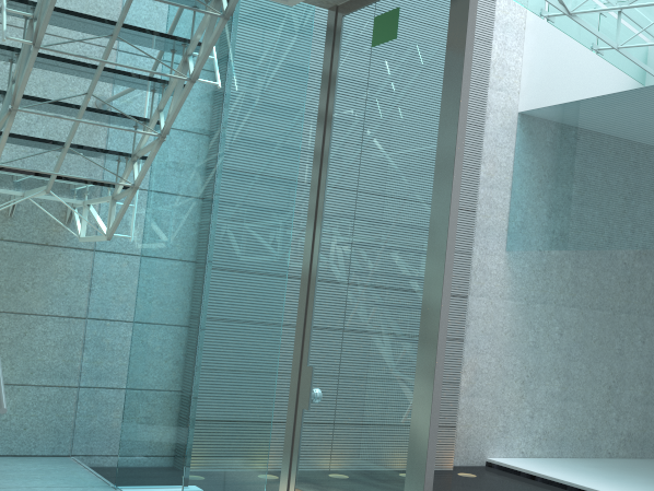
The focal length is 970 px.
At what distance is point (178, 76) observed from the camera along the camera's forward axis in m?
4.28

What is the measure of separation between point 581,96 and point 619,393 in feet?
8.54

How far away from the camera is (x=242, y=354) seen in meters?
3.74

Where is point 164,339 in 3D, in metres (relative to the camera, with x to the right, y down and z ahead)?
(-0.75, 0.44, 4.56)

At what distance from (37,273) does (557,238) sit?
3.48 m

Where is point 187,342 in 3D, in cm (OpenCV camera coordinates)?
(-60, 42, 428)

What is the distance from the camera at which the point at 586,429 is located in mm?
7683

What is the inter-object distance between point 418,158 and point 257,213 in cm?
113

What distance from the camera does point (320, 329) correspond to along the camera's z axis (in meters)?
3.19

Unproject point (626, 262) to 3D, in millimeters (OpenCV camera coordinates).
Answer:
(2490, 145, 7905)

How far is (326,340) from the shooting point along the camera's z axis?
3.15 meters

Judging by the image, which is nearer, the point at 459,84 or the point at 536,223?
the point at 459,84

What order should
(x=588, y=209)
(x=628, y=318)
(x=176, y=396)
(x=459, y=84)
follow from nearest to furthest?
(x=459, y=84) → (x=176, y=396) → (x=588, y=209) → (x=628, y=318)

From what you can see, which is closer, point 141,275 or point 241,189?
point 241,189

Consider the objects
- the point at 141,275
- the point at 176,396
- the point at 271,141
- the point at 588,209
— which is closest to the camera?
the point at 271,141

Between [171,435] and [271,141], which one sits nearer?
[271,141]

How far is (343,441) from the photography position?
2968 millimetres

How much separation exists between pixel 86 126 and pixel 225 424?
2.68 m

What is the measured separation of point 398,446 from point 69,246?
358cm

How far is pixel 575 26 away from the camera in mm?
5407

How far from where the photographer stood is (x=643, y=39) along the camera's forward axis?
20.2ft

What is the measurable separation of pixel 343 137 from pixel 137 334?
2.15 meters

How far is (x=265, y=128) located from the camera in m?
3.81
